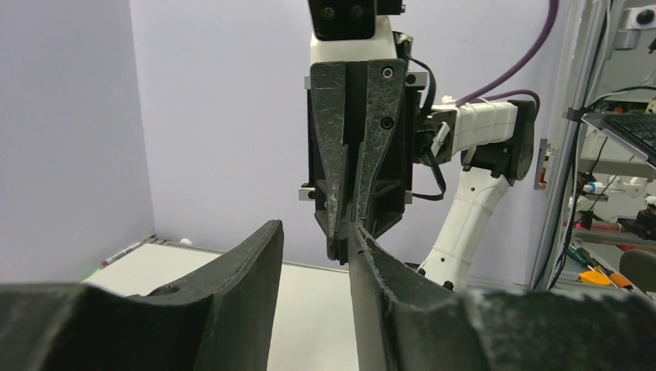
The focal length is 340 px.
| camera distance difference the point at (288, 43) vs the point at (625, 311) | 0.74 m |
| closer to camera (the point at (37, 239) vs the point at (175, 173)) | The point at (37, 239) |
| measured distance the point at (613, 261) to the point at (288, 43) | 1.14 m |
